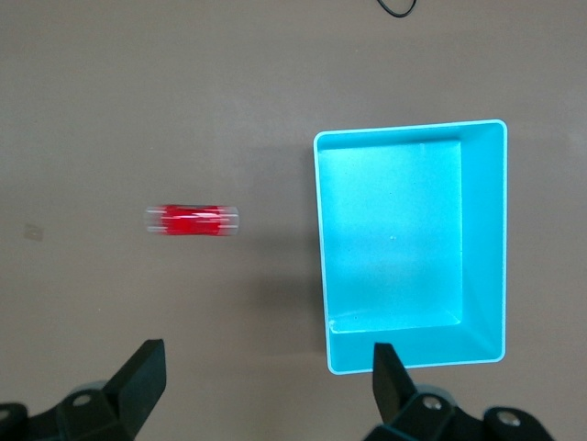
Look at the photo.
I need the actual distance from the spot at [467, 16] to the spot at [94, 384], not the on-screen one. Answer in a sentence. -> The Euclidean distance from the spot at [467, 16] to the spot at [94, 384] measures 0.81 meters.
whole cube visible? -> Nope.
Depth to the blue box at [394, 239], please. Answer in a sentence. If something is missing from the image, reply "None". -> The depth of the blue box at [394, 239] is 0.55 meters.
